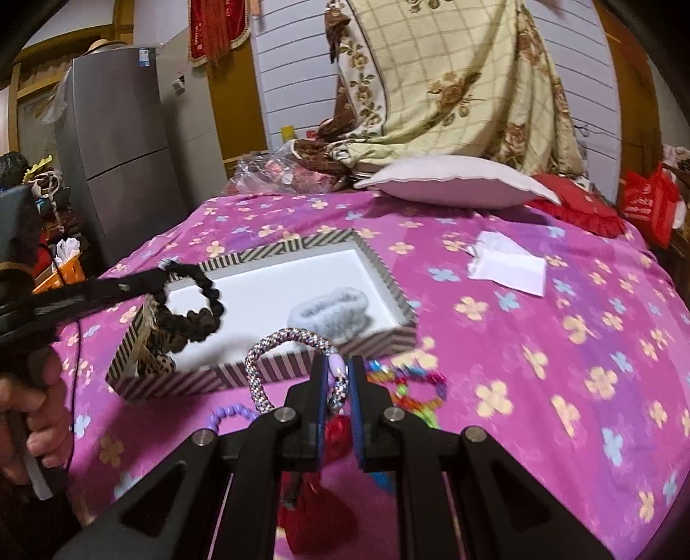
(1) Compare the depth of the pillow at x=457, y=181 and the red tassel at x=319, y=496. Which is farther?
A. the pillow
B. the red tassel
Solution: A
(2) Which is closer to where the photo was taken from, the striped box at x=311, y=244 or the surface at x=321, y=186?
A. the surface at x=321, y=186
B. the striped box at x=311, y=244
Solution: B
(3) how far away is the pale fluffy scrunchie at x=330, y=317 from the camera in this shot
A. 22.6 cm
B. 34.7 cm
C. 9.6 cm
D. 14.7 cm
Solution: A
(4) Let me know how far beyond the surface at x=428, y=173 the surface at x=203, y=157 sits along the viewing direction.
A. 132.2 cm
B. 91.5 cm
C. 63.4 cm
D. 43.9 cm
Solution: B
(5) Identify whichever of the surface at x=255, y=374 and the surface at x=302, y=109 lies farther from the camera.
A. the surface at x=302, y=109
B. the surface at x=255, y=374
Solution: A
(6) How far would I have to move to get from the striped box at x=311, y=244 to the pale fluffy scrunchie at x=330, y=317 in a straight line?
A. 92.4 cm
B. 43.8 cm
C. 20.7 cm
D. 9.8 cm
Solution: C
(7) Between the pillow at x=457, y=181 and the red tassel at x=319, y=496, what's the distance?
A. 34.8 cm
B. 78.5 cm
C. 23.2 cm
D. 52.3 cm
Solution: D
